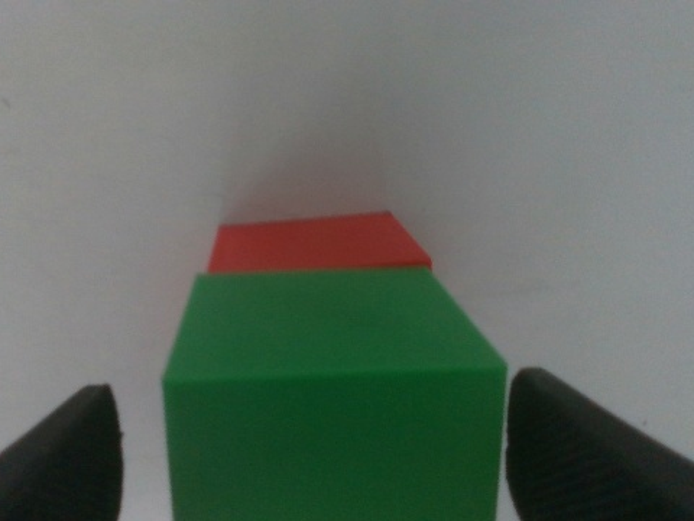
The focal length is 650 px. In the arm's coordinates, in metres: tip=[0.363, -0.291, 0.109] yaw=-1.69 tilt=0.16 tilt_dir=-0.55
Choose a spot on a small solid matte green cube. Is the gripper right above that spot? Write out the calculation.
Small solid matte green cube: at (334, 381)
Spot straight below the gripper: (328, 421)
Error right in the picture ≈ -0.001 m
Error up in the picture ≈ 0.013 m
Picture right, in the arm's axes = (cos(yaw), sin(yaw)) = (cos(-1.69), sin(-1.69)) = (-0.119, -0.993)
Picture up, in the arm's axes = (-sin(yaw), cos(yaw)) = (0.993, -0.119)
Move = error right * picture right + error up * picture up = -0.001 * (-0.119, -0.993) + 0.013 * (0.993, -0.119) = (0.013, -0.001) m
Goal = tip + move = (0.363, -0.291) + (0.013, -0.001) = (0.376, -0.292) m
Length of the move = sqrt(0.013^2 + (-0.001)^2) = 0.013 m
Lined up (within 0.02 m)? 0.013 < 0.02, so yes
